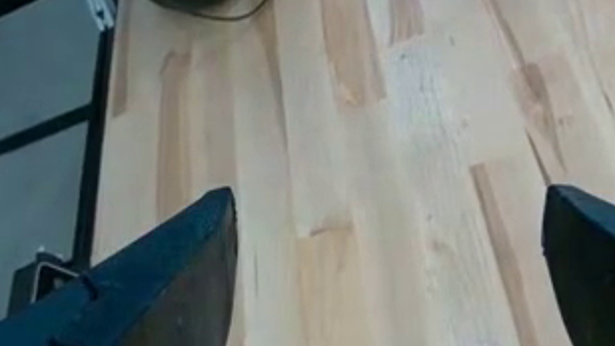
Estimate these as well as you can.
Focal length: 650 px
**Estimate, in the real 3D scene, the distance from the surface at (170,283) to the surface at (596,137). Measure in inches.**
15.3 inches.

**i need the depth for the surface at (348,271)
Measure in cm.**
44.6 centimetres.

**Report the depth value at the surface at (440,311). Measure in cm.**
40.5 centimetres.

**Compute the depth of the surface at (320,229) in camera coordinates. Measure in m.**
0.470 metres.

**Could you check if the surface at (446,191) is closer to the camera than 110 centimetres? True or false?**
True.

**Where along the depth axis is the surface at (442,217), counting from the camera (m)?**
0.432 metres.

